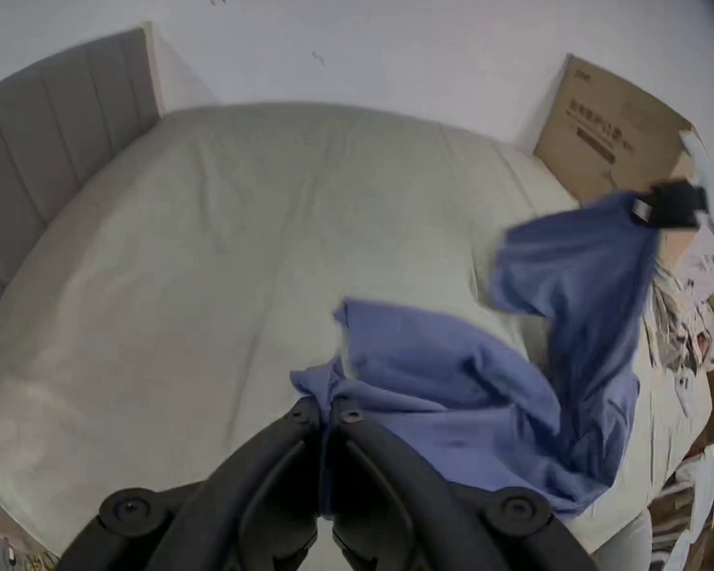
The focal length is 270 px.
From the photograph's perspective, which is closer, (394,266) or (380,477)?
(380,477)

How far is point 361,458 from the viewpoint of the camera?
0.229 feet

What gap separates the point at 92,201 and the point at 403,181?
0.665m

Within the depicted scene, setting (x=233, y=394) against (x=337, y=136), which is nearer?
(x=233, y=394)

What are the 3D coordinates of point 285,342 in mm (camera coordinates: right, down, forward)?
(-75, 61, 280)

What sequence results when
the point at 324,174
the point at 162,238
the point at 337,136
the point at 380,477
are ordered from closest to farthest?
the point at 380,477 → the point at 162,238 → the point at 324,174 → the point at 337,136

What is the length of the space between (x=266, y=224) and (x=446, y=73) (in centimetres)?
86.1

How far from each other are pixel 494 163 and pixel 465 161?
0.459 ft

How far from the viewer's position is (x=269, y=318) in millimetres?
293

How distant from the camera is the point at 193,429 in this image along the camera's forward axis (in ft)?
0.669

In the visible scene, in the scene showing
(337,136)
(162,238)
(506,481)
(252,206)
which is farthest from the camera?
(337,136)

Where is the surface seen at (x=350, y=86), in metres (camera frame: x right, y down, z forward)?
(-0.002, -0.673, 0.770)

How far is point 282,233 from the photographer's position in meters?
0.377

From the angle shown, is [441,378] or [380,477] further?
[441,378]

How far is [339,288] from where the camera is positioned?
33.5cm

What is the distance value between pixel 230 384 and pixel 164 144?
67.8 centimetres

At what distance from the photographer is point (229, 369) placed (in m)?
0.248

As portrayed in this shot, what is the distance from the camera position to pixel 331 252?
1.217 ft

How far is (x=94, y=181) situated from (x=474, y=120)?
1.238 metres

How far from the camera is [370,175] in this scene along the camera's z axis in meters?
0.518

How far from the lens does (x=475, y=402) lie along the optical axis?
10.27 inches

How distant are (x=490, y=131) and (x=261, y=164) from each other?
3.009ft

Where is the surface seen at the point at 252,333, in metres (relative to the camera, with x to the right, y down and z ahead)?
(-0.112, 0.052, 0.278)
